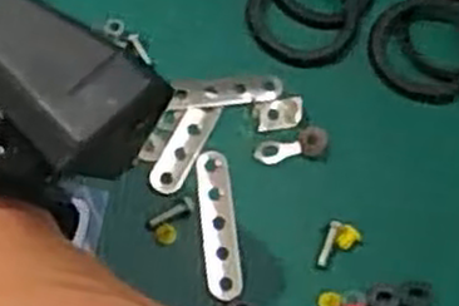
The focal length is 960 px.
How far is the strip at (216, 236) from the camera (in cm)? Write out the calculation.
Opposite edges: (210, 150), (226, 302)
True size ≈ 4.9 cm
Size in the image = √((226 - 210)² + (302 - 150)²) = 153 px
Depth = focal length · true size / size in the image = 960 · 4.9 / 153 = 30.7 cm
